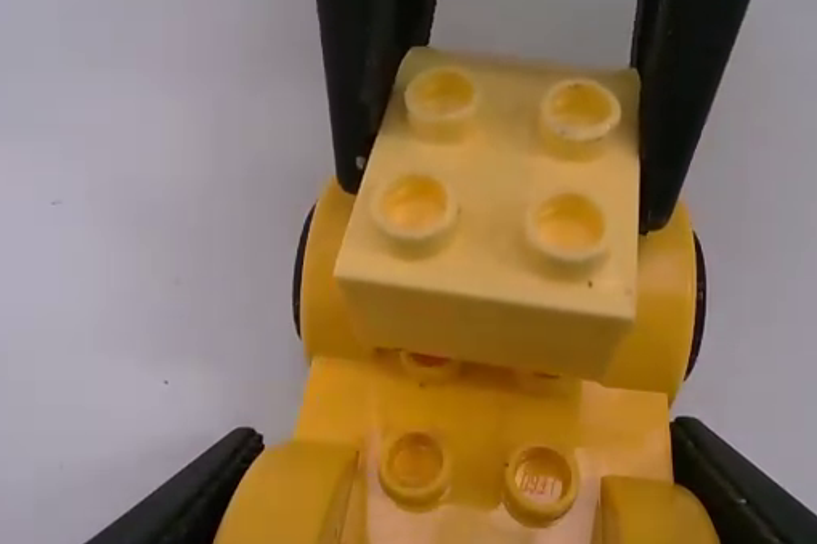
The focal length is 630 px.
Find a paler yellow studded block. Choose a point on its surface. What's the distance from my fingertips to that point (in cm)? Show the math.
Where the fingertips would meet: at (461, 459), depth ≈ 9.5 cm
Paler yellow studded block: at (488, 249), depth ≈ 7.1 cm
Ahead = object depth − fingertip depth = 7.1 − 9.5 = -2.4 cm
Right of the fingertips ≈ 0.3 cm
Down from the fingertips ≈ -3.3 cm
Total distance = √(ahead² + right² + down²) = √((-2.4)² + 0.3² + (-3.3)²) = 4.1 cm
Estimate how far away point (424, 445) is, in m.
0.081
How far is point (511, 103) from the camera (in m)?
0.081
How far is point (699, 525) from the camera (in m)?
0.069
